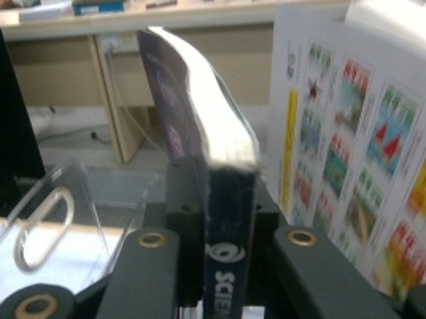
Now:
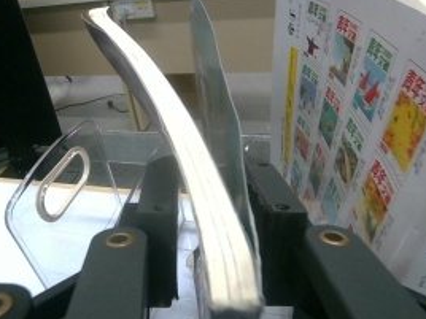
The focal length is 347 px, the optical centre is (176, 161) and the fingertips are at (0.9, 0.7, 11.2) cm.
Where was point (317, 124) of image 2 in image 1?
[321, 171]
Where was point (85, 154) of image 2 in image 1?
[68, 196]
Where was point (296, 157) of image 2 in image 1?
[296, 202]
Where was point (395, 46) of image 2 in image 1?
[421, 96]
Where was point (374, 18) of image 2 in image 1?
[392, 64]
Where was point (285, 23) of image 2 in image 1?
[283, 63]
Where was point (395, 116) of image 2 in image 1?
[425, 174]
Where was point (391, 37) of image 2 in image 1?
[416, 86]
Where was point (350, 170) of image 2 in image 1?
[367, 226]
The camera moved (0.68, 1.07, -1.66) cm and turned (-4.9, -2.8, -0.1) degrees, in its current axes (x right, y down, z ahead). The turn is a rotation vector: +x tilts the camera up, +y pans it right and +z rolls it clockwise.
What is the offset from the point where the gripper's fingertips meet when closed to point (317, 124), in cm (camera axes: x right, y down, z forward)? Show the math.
Match in image 1: (321, 171)
Lens distortion: small
With the camera's turn undone = (321, 171) rotated by (4.9, 2.8, 0.1) degrees = (342, 141)
Disparity in x = 342 − 317 = 25 px
Pixels from centre = 342 − 176 = 166 px
Depth = (focal length × move right − pixels from centre × move ahead) / disparity = (347 × 0.68 − 166 × (-1.66)) / 25 = (235.96 − (-275.56)) / 25 = 511.52 / 25 = 20.5 cm
Right of the camera = (x − centre x) × depth / focal length = (317 − 176) × 20.5 / 347 = 8.3 cm
Down from the camera = (y − centre y) × depth / focal length = (124 − 161) × 20.5 / 347 = -2.2 cm
Offset = (right, down, depth) − fingertips = (8.3, -2.2, 20.5) − (0.9, 0.7, 11.2) = (7.4, -2.9, 9.3) cm
Would the fingertips close on that exact spot? no
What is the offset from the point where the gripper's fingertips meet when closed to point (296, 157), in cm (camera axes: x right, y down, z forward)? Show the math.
Match in image 1: (296, 202)
Lens distortion: small
With the camera's turn undone = (296, 202) rotated by (4.9, 2.8, 0.1) degrees = (314, 173)
Disparity in x = 314 − 296 = 18 px
Pixels from centre = 314 − 176 = 138 px
Depth = (focal length × move right − pixels from centre × move ahead) / disparity = (347 × 0.68 − 138 × (-1.66)) / 18 = (235.96 − (-229.08)) / 18 = 465.04 / 18 = 25.8 cm
Right of the camera = (x − centre x) × depth / focal length = (296 − 176) × 25.8 / 347 = 8.9 cm
Down from the camera = (y − centre y) × depth / focal length = (157 − 161) × 25.8 / 347 = -0.3 cm
Offset = (right, down, depth) − fingertips = (8.9, -0.3, 25.8) − (0.9, 0.7, 11.2) = (8.0, -1.0, 14.6) cm
Would the fingertips close on that exact spot? no
